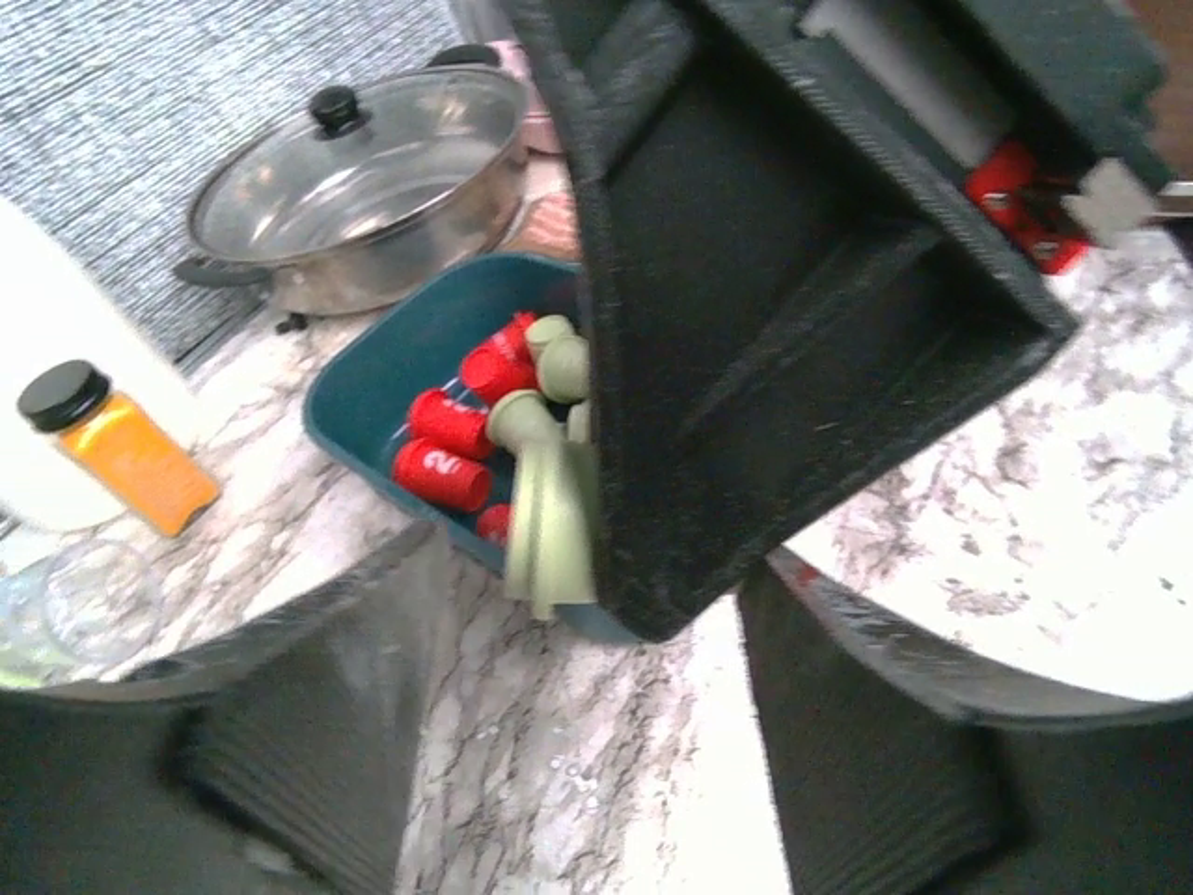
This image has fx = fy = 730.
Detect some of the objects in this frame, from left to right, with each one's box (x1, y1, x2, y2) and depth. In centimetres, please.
- clear glass: [0, 541, 162, 688]; 40.9 cm
- white paper towel roll: [0, 198, 199, 531]; 40.0 cm
- orange spice bottle: [17, 360, 220, 537]; 38.0 cm
- steel pot with lid: [175, 65, 528, 315]; 63.2 cm
- teal plastic bin: [304, 254, 639, 643]; 41.3 cm
- red plastic cup: [391, 438, 492, 513]; 37.5 cm
- red plastic cup: [406, 388, 494, 461]; 40.0 cm
- red plastic cup: [460, 345, 537, 406]; 39.5 cm
- red plastic cup: [475, 503, 511, 546]; 34.7 cm
- red plastic cup: [483, 311, 537, 364]; 42.8 cm
- light green plastic cup: [487, 390, 563, 455]; 38.3 cm
- light green plastic cup: [526, 315, 576, 362]; 40.8 cm

